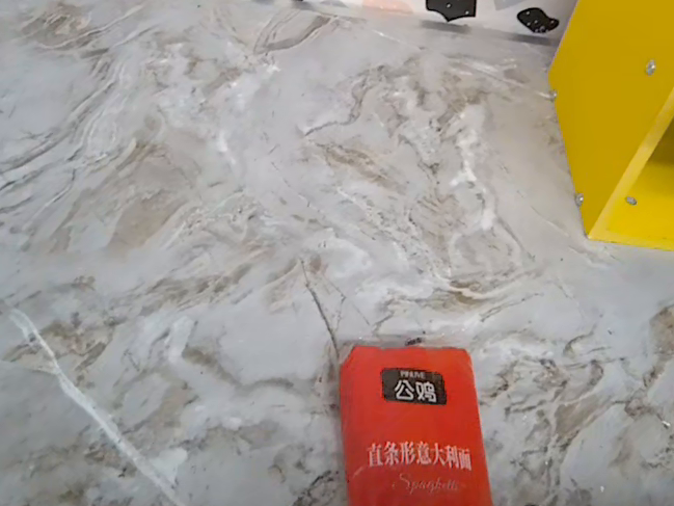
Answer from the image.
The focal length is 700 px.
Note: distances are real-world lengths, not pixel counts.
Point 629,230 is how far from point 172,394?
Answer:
36.7 cm
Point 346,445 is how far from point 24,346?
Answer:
19.7 cm
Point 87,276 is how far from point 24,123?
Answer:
14.3 cm
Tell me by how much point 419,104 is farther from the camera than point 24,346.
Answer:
18.0 cm
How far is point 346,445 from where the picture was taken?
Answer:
40.8 cm
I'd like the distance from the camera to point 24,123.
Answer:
53.9 cm
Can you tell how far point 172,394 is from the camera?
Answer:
43.5 cm
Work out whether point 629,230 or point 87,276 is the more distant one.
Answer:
point 629,230
